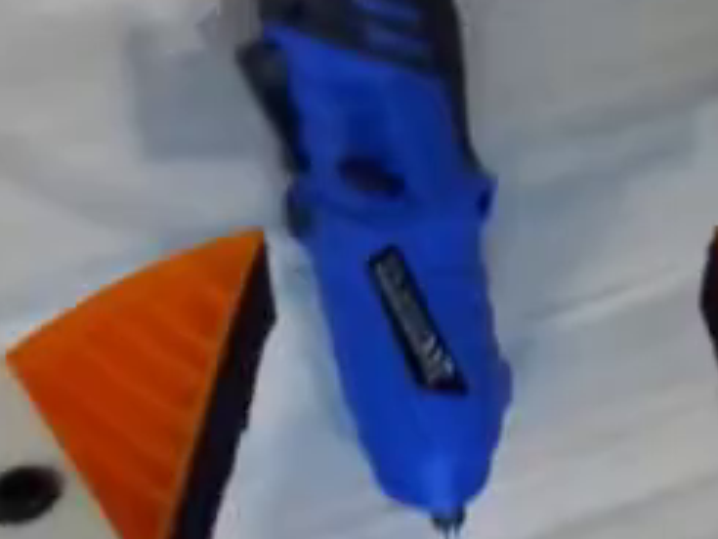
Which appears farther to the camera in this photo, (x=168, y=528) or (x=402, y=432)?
(x=402, y=432)

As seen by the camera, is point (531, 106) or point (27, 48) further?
point (531, 106)

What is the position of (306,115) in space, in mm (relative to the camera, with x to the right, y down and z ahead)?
(-13, -38, 268)

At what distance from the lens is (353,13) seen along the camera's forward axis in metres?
0.253

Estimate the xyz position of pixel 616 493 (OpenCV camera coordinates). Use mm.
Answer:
(94, 81, 384)

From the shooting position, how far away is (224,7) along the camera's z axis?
284mm

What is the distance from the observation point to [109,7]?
279 millimetres

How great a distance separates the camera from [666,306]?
1.155 ft

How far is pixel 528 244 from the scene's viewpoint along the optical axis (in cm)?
33.3

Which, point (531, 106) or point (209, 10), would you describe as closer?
point (209, 10)

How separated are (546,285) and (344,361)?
77mm

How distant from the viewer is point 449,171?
0.275 metres

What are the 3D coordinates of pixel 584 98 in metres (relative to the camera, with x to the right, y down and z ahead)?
(0.067, -0.051, 0.313)

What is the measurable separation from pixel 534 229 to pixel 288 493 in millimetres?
118

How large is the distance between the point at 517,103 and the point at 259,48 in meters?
0.082

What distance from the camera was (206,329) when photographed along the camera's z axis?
0.608 feet

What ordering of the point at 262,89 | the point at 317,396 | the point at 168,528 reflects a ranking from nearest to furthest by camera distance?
the point at 168,528 < the point at 262,89 < the point at 317,396

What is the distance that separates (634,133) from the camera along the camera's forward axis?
32.2 cm

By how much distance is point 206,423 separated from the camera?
173 mm

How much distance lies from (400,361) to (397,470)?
0.038 meters

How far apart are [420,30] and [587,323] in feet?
0.439

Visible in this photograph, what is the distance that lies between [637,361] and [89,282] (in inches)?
7.06

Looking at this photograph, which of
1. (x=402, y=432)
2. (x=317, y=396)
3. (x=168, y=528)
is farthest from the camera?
(x=317, y=396)
